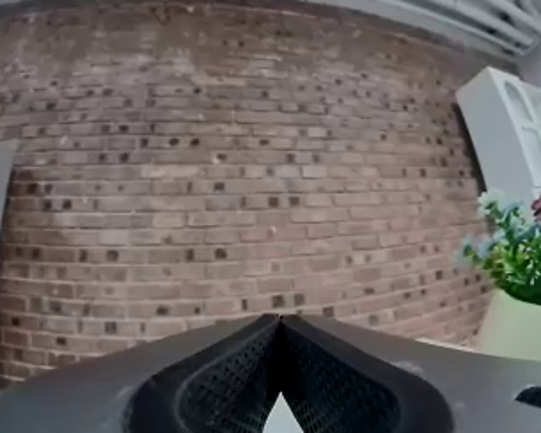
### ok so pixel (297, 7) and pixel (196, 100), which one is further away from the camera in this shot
pixel (297, 7)

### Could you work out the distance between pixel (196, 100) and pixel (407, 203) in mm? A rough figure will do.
971 mm

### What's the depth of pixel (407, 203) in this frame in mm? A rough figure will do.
1074 mm

